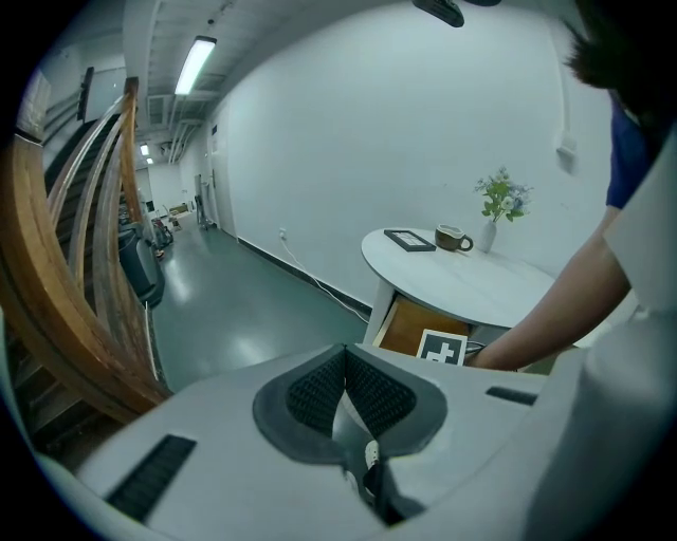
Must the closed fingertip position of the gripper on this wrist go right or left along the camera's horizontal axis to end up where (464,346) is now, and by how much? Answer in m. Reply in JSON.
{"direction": "right", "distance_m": 0.159}

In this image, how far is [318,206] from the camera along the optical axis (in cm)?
106.0

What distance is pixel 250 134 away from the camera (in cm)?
117.4

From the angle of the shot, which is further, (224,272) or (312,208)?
(224,272)

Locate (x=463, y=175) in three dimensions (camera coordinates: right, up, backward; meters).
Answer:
(0.536, 0.401, -0.535)

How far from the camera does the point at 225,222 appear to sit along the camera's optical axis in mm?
2260

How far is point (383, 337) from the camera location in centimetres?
34.3

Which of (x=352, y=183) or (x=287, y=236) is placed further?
(x=287, y=236)

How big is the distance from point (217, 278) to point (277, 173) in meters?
1.173

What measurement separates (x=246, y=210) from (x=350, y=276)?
58.66 inches

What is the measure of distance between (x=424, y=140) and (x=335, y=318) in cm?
121.2

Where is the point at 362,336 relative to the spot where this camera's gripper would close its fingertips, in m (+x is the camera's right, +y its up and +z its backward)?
(0.141, -0.421, -0.933)

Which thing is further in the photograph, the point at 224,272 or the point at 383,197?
the point at 224,272

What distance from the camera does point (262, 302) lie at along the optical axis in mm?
1215

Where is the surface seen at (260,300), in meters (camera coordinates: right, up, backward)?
(-0.662, -0.272, -1.229)

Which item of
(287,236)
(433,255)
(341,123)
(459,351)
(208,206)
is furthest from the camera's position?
(208,206)

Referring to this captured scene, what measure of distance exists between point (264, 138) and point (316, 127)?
2.059ft

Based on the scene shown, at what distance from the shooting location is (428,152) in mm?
578

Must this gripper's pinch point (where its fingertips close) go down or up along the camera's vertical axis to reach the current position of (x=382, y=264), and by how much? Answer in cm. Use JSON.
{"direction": "up", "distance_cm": 6.1}

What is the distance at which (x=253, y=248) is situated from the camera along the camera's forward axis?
6.243 feet

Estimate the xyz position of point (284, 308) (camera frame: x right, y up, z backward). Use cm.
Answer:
(-44.5, -31.7, -119.7)

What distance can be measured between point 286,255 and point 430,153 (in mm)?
1386

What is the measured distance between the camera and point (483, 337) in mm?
338

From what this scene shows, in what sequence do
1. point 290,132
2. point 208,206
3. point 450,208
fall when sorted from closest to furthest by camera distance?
point 450,208
point 290,132
point 208,206

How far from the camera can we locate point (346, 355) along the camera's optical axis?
0.319ft

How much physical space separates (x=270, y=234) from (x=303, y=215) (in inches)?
22.51

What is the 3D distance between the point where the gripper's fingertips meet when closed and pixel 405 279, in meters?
0.241
